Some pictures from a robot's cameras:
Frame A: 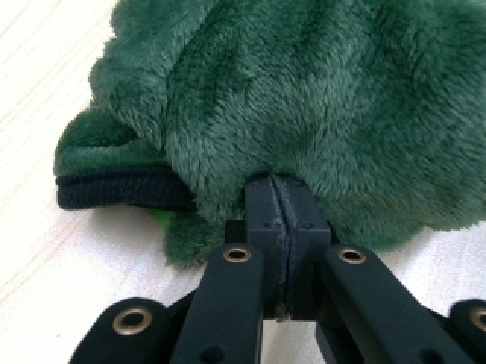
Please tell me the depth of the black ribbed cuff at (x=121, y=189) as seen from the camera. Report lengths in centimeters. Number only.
10.9
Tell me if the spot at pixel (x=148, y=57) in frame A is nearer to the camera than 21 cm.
Yes.
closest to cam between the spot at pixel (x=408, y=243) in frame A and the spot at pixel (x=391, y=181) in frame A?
spot at pixel (x=391, y=181) in frame A
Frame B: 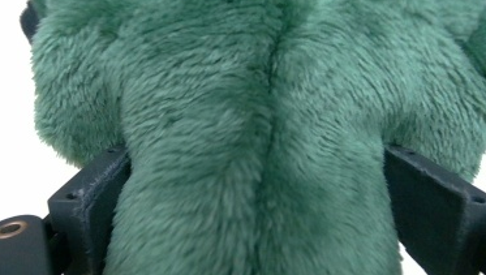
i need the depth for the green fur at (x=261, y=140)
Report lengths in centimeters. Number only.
7.0
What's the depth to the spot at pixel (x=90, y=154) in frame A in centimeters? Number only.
10.0
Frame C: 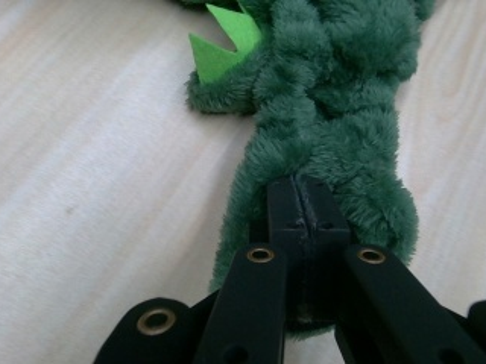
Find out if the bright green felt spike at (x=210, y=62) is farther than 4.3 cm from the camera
Yes.
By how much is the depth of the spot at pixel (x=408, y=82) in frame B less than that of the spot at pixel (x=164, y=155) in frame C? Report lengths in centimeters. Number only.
2.7
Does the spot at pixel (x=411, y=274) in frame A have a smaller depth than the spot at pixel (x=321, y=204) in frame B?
No.
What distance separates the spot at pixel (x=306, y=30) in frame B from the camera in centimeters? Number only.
8.0
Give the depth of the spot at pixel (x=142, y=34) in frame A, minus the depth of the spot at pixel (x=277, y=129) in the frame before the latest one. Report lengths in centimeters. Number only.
2.2
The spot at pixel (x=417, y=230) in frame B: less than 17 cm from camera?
Yes.
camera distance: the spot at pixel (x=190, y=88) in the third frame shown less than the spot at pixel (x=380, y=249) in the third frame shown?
No.
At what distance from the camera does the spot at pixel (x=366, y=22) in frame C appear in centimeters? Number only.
9.3
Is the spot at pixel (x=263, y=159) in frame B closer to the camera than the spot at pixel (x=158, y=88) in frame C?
Yes.
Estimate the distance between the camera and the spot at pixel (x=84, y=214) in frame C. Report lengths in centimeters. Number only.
10.5
